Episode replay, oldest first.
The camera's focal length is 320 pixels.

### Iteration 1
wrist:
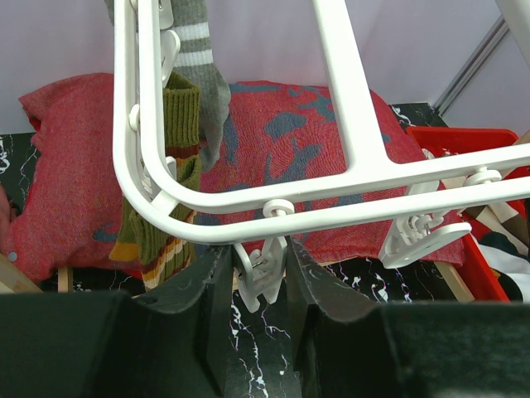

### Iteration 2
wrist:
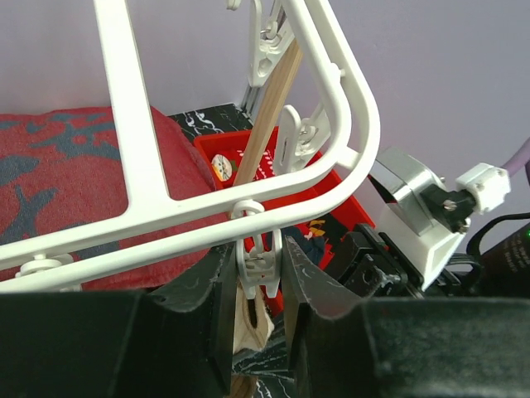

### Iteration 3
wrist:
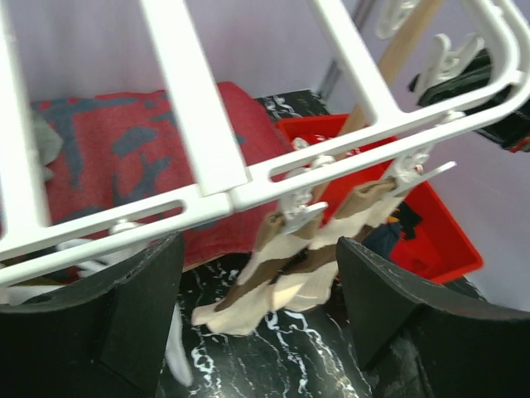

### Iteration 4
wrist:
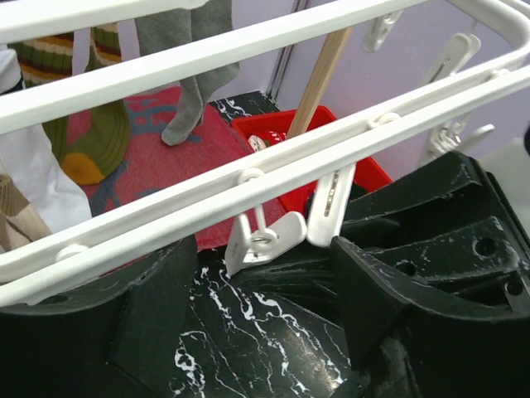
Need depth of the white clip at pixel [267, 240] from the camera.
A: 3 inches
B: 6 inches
B
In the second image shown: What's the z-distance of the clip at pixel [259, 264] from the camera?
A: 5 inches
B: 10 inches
A
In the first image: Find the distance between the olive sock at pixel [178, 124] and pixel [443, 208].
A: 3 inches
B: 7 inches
B
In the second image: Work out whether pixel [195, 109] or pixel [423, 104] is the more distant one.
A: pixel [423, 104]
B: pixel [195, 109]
B
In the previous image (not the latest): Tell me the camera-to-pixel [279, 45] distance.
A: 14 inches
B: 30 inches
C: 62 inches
B
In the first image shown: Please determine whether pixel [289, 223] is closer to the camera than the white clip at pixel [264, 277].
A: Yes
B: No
A
